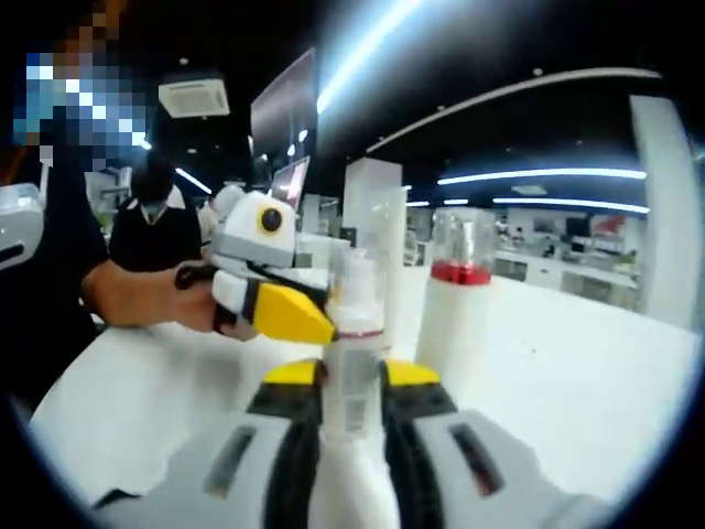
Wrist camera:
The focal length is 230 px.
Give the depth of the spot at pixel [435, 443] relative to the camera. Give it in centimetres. 5 cm.
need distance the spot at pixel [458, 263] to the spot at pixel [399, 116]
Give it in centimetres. 380 cm.
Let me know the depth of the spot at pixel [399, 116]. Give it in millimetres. 3093 mm.
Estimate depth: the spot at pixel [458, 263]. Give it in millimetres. 138 mm.
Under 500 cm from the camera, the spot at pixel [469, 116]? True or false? True.
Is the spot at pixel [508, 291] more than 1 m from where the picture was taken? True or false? False.
